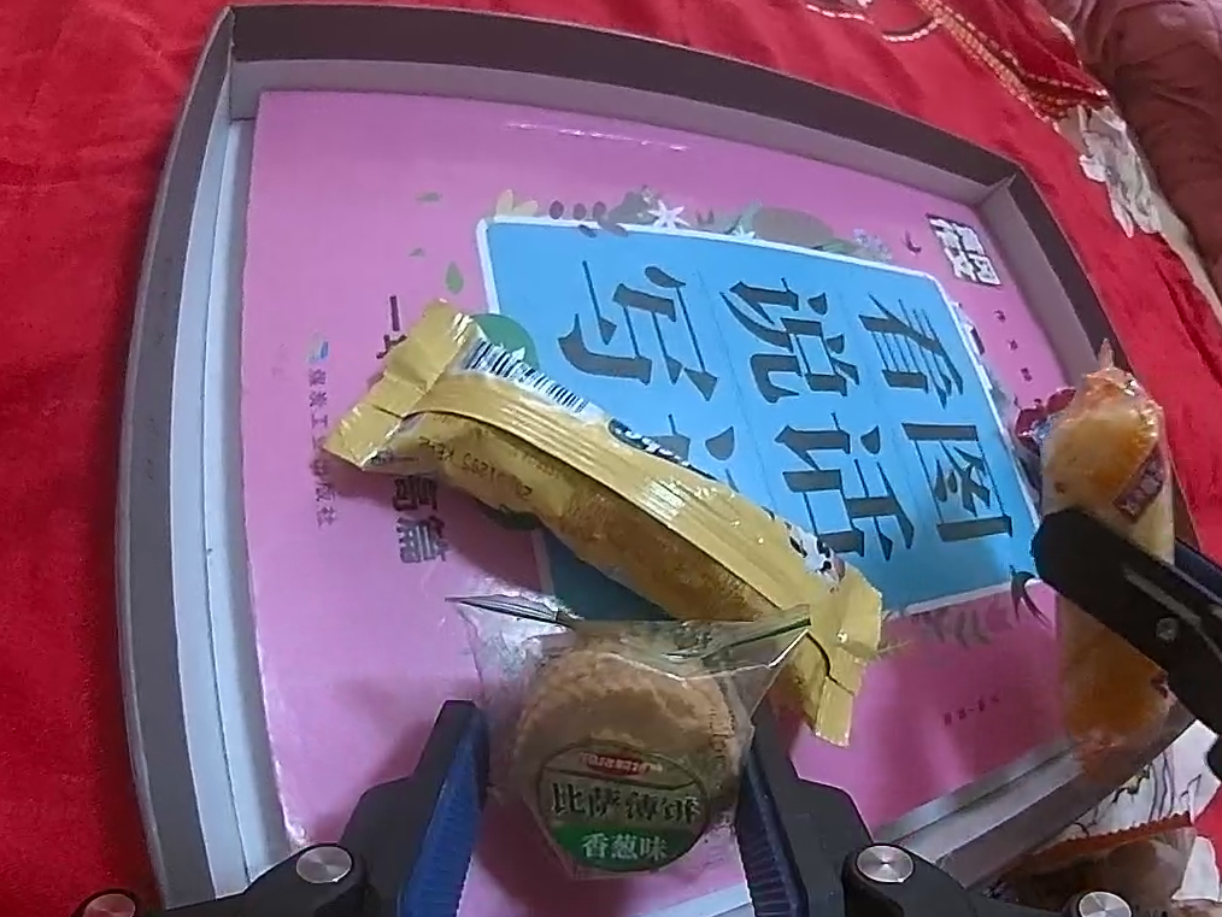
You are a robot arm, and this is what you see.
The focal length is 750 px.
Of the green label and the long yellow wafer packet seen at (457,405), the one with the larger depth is the long yellow wafer packet.
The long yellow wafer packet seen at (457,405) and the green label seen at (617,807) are 0.07 m apart.
